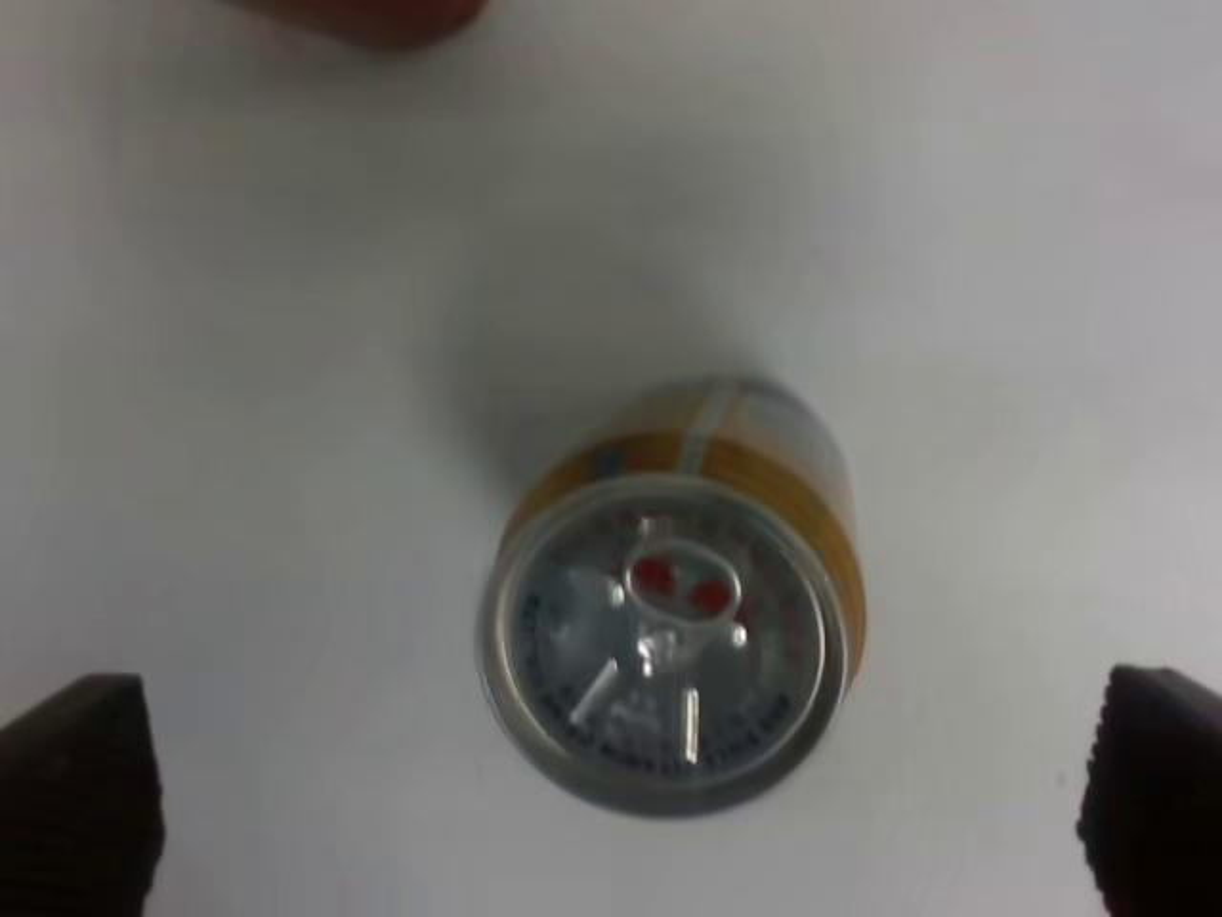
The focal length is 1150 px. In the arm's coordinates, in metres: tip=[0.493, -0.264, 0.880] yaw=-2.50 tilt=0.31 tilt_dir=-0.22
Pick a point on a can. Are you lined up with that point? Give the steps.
Can: at (667, 604)
Going straight down, the gripper lands at: (720, 593)
Offset right in the picture ≈ -0.008 m
Offset up in the picture ≈ -0.003 m
Picture right, in the arm's axes = (cos(yaw), sin(yaw)) = (cos(-2.50), sin(-2.50)) = (-0.801, -0.598)
Picture up, in the arm's axes = (-sin(yaw), cos(yaw)) = (0.598, -0.801)
Move = offset right × picture right + offset up × picture up = -0.008 × (-0.801, -0.598) + (-0.003) × (0.598, -0.801) = (0.005, 0.007) m
Target = tip + move = (0.493, -0.264) + (0.005, 0.007) = (0.498, -0.257) m
Distance to move = √(0.005² + 0.007²) = 0.009 m
Lined up (within 0.02 m)? 0.009 < 0.02, so yes
